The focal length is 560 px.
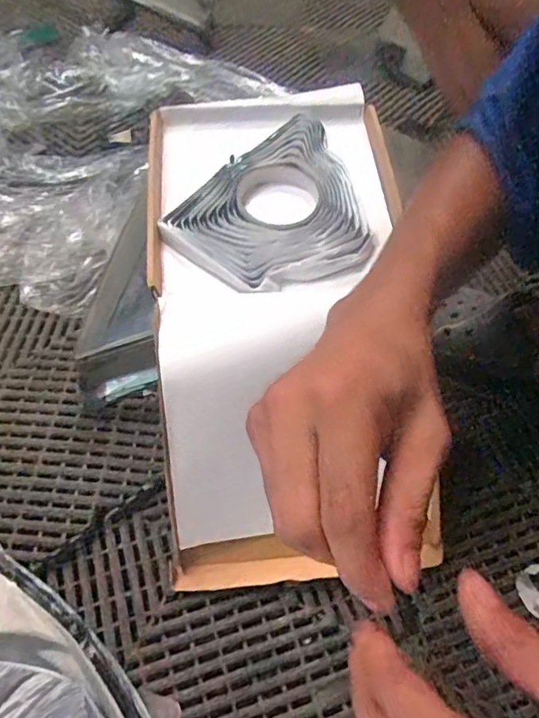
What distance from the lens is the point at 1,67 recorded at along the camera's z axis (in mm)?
877

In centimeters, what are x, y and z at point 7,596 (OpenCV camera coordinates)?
(-16.5, 15.0, 35.5)

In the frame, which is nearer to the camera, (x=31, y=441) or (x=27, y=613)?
(x=27, y=613)

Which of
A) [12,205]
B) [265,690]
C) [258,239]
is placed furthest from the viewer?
[12,205]

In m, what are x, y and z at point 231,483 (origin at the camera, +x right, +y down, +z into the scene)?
(-0.030, 0.098, 0.443)

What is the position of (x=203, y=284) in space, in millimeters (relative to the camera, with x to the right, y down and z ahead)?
(-57, -65, 483)

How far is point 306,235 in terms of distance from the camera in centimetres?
50.0

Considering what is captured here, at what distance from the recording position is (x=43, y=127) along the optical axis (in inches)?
31.82

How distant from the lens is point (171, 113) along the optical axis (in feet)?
1.870

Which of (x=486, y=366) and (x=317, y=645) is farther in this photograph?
(x=486, y=366)

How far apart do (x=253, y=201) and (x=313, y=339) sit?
179 millimetres

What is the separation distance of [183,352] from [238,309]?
0.214 ft

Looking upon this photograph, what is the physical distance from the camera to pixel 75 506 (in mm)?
495

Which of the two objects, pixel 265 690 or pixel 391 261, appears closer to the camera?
pixel 391 261

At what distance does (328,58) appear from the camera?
0.904m

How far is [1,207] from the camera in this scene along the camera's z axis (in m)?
0.706

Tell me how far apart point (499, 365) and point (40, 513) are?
0.457 meters

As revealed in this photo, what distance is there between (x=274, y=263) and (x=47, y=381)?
10.59 inches

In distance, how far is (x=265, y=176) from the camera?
547 millimetres

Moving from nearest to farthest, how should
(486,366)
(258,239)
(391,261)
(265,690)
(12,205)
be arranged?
(391,261) → (265,690) → (258,239) → (486,366) → (12,205)

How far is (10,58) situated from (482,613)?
3.321 ft

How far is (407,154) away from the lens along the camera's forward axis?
0.841 metres

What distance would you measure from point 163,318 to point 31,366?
210 millimetres
